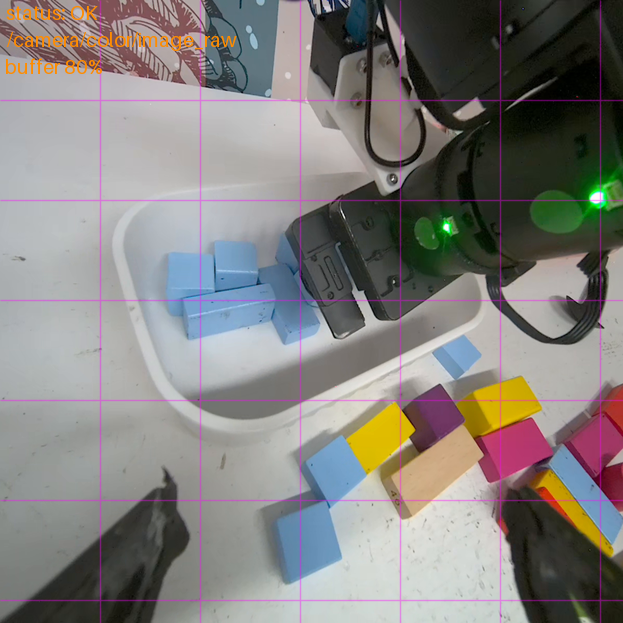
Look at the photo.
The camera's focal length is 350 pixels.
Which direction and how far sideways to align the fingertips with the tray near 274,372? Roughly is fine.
Left by 5 cm
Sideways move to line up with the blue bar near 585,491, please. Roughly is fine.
Right by 19 cm
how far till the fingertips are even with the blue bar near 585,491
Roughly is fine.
Roughly 11 cm
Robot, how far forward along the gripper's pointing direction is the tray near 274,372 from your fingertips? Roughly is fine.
Roughly 14 cm
